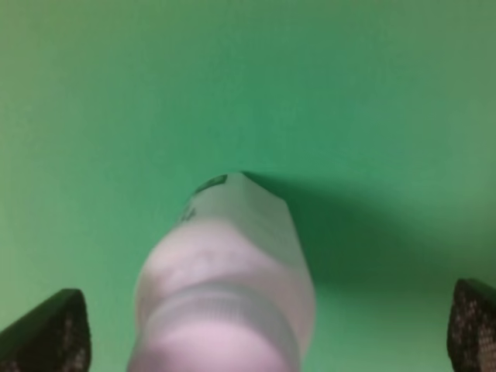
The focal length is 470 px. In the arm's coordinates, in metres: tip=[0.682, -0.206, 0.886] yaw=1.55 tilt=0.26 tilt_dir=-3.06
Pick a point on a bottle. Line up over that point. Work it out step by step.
Bottle: at (233, 271)
Going straight down, the gripper lands at: (264, 308)
Gap right in the image ≈ -0.008 m
Gap up in the image ≈ 0.009 m
Image right, in the arm's axes = (cos(yaw), sin(yaw)) = (cos(1.55), sin(1.55)) = (0.021, 1.000)
Image up, in the arm's axes = (-sin(yaw), cos(yaw)) = (-1.000, 0.021)
Move = gap right × image right + gap up × image up = -0.008 × (0.021, 1.000) + 0.009 × (-1.000, 0.021) = (-0.009, -0.008) m
Goal = tip + move = (0.682, -0.206) + (-0.009, -0.008) = (0.673, -0.214) m
Distance to move = √((-0.009)² + (-0.008)²) = 0.012 m
Lined up already (within 0.02 m)? 0.012 < 0.02, so yes
